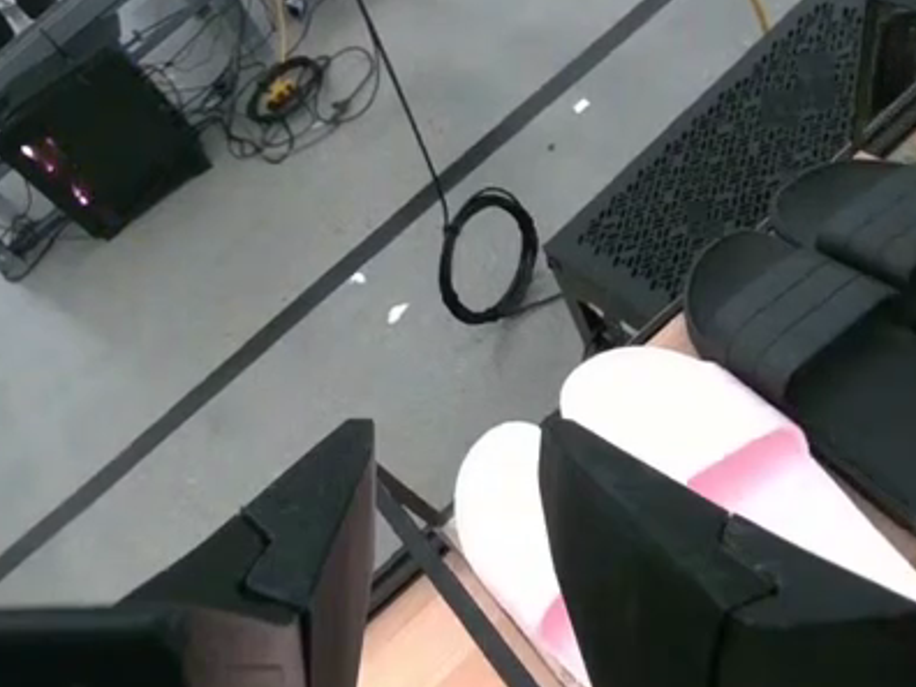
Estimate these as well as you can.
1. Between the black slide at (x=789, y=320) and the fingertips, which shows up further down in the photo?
the fingertips
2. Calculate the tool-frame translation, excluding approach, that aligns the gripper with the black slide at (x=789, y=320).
right by 8.5 inches and down by 3.4 inches
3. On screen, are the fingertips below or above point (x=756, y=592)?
above
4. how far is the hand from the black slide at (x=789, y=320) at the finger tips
15.3 inches
